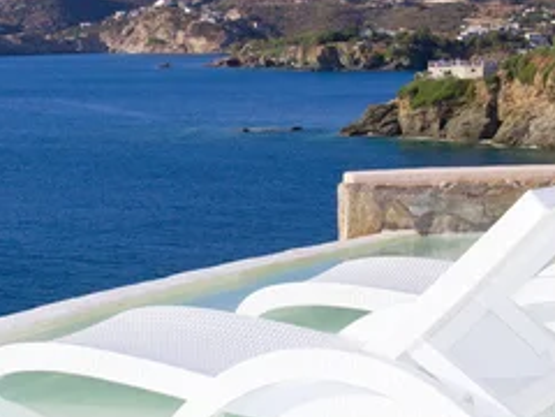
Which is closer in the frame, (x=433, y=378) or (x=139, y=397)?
(x=433, y=378)

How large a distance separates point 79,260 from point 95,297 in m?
22.3

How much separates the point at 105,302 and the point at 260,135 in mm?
51284

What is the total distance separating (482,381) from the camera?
4.87 m

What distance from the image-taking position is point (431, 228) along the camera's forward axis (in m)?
9.30

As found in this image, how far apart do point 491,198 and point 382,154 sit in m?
42.4

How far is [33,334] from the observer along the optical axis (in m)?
6.10

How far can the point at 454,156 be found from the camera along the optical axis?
167 feet

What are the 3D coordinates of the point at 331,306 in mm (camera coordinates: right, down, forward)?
(250, 454, 6547)

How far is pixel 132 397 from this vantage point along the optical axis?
5.38 m

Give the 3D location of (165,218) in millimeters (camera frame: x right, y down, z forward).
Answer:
(-2769, 257, 34559)

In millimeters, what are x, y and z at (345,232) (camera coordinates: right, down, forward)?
(451, 160, 9357)

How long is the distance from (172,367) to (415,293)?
1.46 metres

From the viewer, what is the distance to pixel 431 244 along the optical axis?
29.7 feet

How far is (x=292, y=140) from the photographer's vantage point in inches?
2189

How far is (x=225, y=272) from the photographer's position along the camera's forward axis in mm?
7424

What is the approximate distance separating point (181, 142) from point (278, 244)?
23.6 m

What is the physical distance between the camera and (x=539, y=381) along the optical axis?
16.4ft

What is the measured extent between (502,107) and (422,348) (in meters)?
52.9
